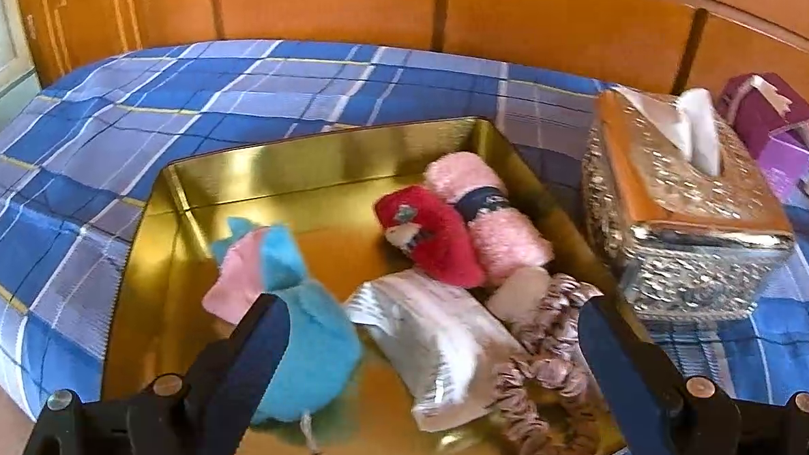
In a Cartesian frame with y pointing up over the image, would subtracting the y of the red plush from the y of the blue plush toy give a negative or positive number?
Negative

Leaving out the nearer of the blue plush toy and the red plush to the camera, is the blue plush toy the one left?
No

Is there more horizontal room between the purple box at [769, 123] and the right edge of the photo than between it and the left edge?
No

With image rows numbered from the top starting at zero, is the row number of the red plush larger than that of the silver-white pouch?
No

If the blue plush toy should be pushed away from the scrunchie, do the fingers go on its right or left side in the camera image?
Right

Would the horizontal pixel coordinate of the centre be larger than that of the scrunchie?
No

